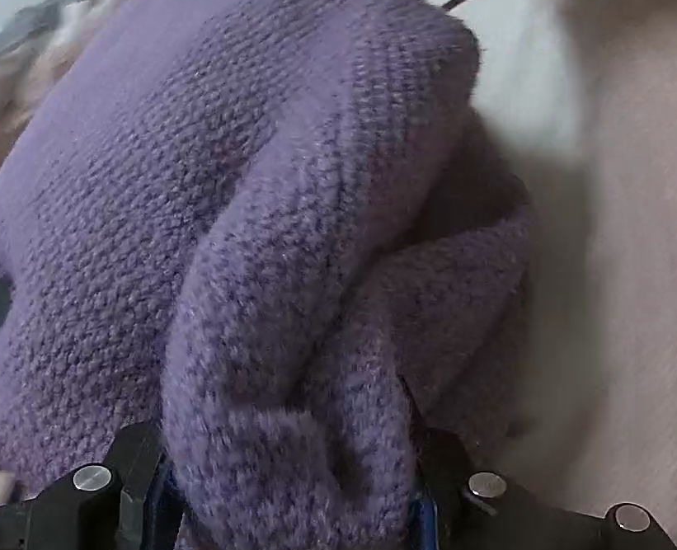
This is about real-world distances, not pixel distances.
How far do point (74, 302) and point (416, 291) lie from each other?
3.23 inches

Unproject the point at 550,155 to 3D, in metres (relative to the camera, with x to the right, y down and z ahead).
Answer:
(0.095, -0.052, 0.208)

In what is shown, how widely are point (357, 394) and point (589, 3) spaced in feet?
0.872

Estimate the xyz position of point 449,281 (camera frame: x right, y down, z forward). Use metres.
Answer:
(0.028, 0.002, 0.125)

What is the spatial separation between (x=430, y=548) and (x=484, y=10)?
0.332 m

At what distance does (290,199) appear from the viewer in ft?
0.320

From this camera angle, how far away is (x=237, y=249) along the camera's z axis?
0.303 feet

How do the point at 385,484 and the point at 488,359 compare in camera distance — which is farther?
the point at 488,359

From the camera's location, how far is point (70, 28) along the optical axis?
2.436 feet

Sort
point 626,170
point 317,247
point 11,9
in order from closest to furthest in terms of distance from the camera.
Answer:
1. point 317,247
2. point 626,170
3. point 11,9

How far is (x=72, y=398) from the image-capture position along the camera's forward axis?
108 millimetres

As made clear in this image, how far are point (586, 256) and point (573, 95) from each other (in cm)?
9.3

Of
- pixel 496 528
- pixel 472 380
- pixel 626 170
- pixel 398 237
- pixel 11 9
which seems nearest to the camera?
pixel 496 528

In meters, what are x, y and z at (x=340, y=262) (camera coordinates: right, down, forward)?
(0.000, -0.002, 0.098)

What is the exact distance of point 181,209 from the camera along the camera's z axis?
0.114 metres

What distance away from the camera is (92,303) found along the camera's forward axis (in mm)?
110

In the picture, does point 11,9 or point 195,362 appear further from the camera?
point 11,9

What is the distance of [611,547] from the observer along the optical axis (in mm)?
62

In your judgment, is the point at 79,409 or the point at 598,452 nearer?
the point at 79,409

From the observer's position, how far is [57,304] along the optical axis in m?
0.112

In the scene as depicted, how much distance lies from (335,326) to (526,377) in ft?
0.302

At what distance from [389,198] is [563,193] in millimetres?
120

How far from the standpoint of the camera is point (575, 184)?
7.53 inches
